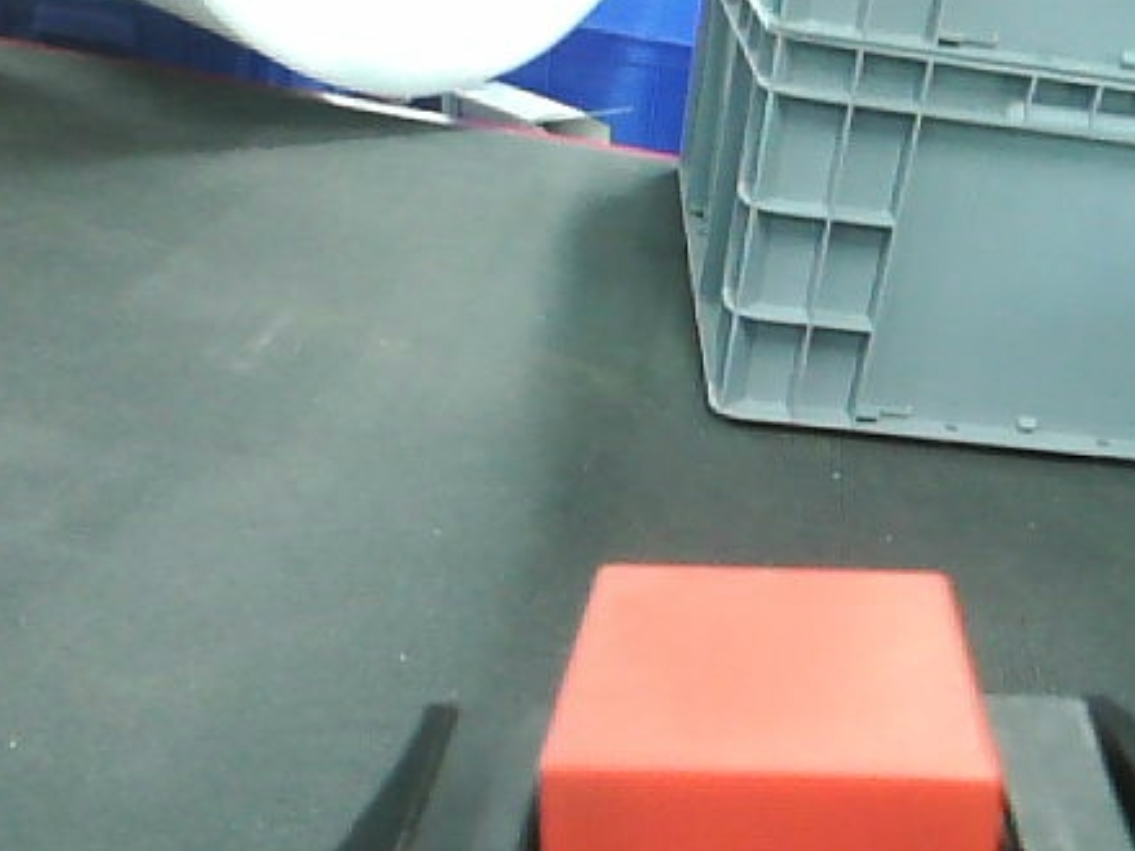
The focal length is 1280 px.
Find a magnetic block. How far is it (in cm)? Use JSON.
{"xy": [766, 818], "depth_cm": 8.9}
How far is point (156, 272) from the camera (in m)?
0.838
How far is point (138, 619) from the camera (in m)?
0.522
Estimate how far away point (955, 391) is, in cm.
77.1
